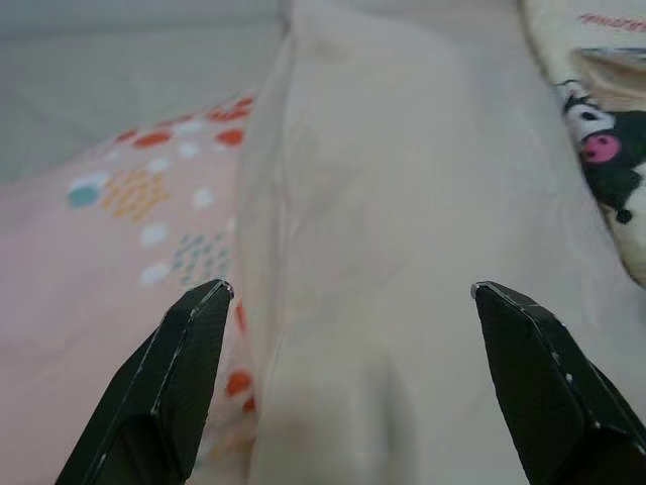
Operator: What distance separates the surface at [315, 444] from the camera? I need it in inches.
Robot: 9.2in.
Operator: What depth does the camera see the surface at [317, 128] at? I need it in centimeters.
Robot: 34.1cm.
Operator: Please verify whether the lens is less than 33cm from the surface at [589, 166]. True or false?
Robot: False.
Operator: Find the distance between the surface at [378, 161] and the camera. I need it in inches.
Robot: 12.2in.
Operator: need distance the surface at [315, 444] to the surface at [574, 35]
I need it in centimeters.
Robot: 70.0cm.
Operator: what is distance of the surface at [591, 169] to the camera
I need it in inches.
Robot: 19.7in.
